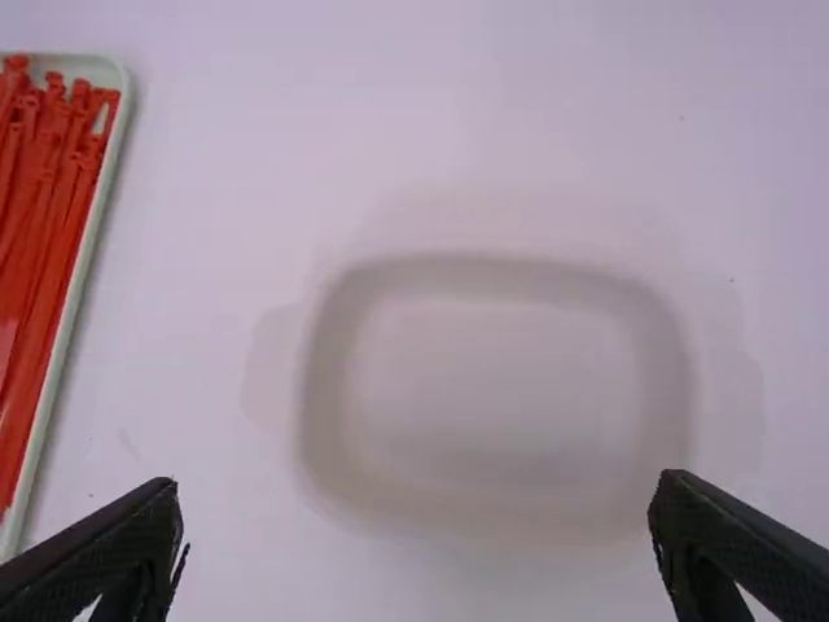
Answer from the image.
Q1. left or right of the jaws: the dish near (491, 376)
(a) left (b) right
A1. b

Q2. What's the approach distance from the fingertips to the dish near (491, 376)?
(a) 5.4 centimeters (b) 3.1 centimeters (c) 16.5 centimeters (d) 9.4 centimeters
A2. c

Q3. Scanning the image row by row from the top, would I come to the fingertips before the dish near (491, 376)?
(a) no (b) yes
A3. a

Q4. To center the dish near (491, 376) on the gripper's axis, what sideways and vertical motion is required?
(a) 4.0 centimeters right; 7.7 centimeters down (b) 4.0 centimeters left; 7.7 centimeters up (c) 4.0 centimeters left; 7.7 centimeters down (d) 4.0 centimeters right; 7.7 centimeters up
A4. a

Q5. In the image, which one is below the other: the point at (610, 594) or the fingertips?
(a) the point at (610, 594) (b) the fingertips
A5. a

